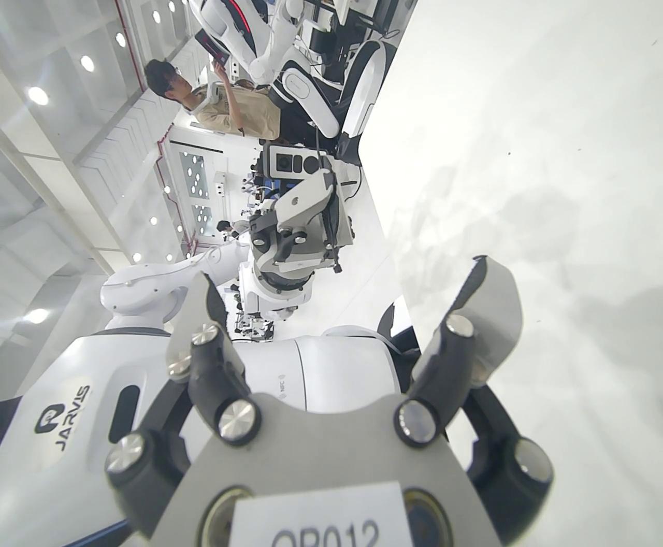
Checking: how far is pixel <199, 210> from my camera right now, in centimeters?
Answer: 526.1 centimeters
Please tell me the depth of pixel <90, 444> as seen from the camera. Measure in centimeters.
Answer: 29.0 centimeters
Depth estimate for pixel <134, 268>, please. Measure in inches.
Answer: 19.5 inches
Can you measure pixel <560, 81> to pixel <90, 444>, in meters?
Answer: 0.619 meters
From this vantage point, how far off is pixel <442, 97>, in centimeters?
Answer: 28.8 centimeters
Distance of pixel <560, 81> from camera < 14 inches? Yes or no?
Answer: yes
